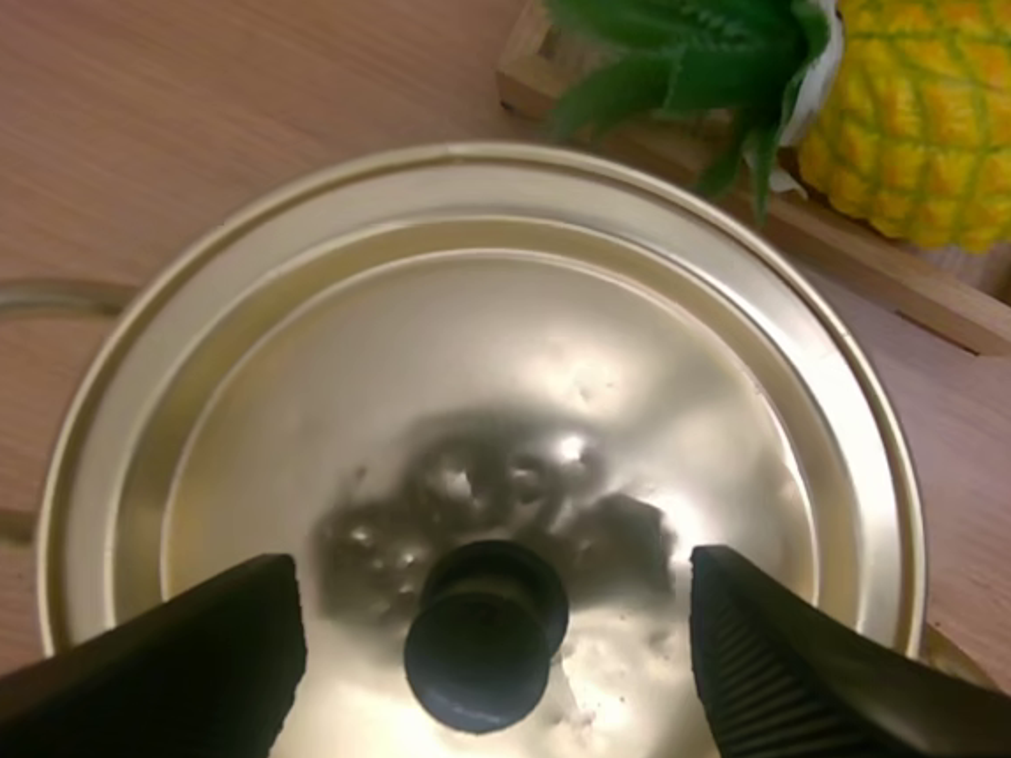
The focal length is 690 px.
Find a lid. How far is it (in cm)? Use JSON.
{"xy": [434, 351], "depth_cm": 13.1}
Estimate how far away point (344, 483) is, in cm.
13.0
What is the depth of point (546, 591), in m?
0.118
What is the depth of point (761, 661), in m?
0.087
